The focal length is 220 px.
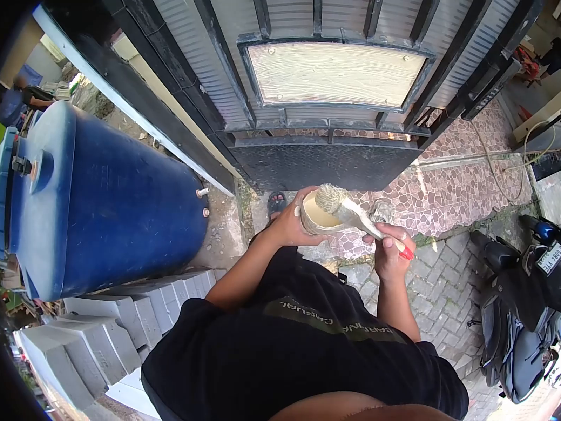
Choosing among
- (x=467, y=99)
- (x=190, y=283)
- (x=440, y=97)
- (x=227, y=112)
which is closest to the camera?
(x=467, y=99)

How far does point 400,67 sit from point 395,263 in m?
0.409

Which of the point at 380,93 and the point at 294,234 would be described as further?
the point at 380,93

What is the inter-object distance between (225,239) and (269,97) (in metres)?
1.103

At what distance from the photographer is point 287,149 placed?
0.790 meters

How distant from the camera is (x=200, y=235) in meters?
1.384

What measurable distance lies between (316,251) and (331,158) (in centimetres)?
74.2

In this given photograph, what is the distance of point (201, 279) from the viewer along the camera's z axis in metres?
1.219

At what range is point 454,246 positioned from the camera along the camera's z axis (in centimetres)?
127.7

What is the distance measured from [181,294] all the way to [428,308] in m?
1.687

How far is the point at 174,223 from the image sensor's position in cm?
101.9

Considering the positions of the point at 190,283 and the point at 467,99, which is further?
the point at 190,283

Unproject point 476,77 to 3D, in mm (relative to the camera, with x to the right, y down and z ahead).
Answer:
(465, -327, 276)

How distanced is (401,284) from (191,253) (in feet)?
4.430

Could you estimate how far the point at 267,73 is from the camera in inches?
16.47

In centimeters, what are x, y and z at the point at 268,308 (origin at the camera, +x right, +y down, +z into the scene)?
(-1.7, 12.6, 25.9)

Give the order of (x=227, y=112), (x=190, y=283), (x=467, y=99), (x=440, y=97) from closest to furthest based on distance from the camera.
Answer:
1. (x=467, y=99)
2. (x=440, y=97)
3. (x=227, y=112)
4. (x=190, y=283)

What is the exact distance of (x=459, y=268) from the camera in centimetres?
122.8

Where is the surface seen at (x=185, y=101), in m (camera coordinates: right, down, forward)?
(-0.262, -0.287, 0.487)

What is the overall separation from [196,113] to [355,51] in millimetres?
456

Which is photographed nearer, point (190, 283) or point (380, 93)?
point (380, 93)

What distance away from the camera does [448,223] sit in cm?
127.8

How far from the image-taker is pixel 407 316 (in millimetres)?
339
